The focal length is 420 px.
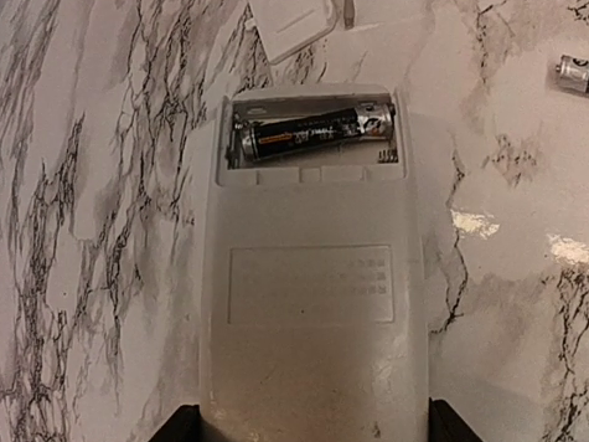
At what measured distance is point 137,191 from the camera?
19.8cm

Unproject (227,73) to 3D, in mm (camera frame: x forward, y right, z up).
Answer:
(174, -30, 64)

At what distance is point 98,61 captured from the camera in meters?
0.232

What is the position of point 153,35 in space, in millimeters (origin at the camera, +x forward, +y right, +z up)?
(205, -78, 101)

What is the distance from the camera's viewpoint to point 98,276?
210 mm

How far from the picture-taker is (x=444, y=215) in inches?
4.89

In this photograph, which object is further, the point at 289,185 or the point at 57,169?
the point at 57,169

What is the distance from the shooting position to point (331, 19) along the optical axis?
14.9cm

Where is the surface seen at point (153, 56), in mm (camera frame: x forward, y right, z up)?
(203, -76, 87)

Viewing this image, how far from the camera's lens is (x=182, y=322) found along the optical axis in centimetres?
17.5

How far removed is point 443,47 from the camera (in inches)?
5.00

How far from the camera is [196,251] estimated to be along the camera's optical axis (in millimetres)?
174

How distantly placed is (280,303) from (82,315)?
0.176 m

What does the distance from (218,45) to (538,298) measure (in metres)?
0.165

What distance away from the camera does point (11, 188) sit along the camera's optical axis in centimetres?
28.6

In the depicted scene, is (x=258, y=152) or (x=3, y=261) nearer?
(x=258, y=152)

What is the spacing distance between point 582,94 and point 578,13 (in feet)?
0.098

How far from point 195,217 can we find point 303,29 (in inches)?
3.55

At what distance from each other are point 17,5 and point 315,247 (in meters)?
0.468

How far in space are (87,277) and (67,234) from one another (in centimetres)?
3.5

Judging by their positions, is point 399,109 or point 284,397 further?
point 399,109

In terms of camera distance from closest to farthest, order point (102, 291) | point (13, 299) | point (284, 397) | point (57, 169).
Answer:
1. point (284, 397)
2. point (102, 291)
3. point (57, 169)
4. point (13, 299)

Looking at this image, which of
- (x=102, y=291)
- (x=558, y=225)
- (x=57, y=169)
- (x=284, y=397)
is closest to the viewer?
(x=284, y=397)
